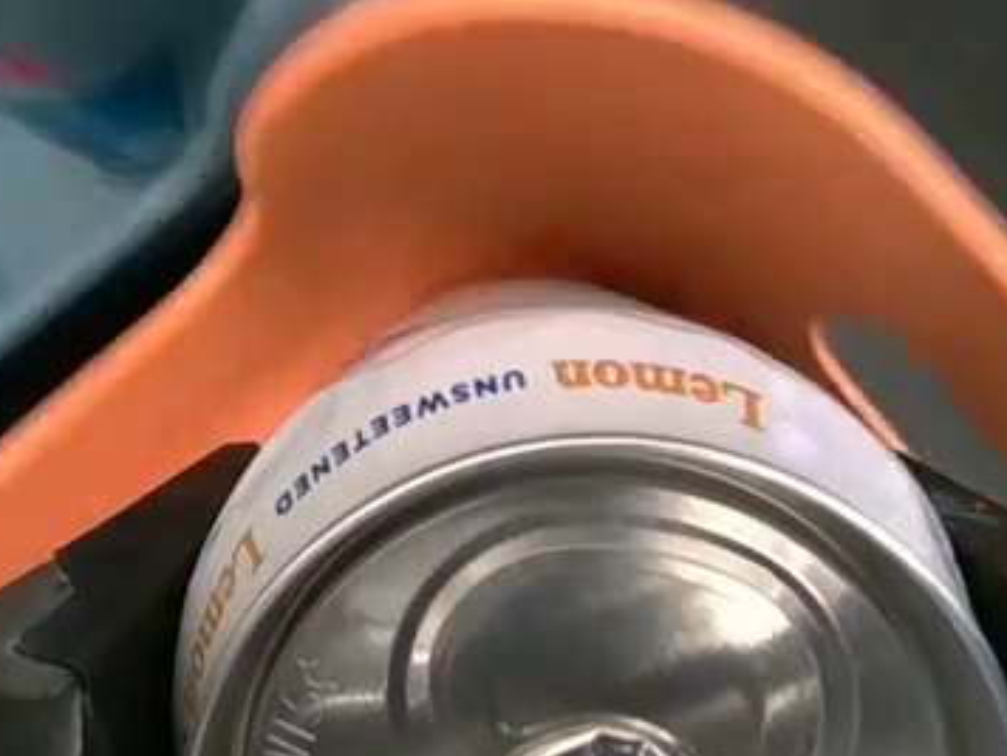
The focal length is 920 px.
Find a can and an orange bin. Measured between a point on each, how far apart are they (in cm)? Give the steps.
Can: at (575, 610), depth: about 6.5 cm
Orange bin: at (451, 97), depth: about 9.9 cm
Difference across the image: about 4.6 cm
Depth difference = 9.9 - 6.5 = 3.4 cm
Straight-line distance = sqrt(difference across the image^2 + depth difference^2) = sqrt(4.6^2 + 3.4^2) = 5.7 cm
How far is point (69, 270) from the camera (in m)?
0.202
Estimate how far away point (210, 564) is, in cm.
7.5
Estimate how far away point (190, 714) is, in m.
0.066
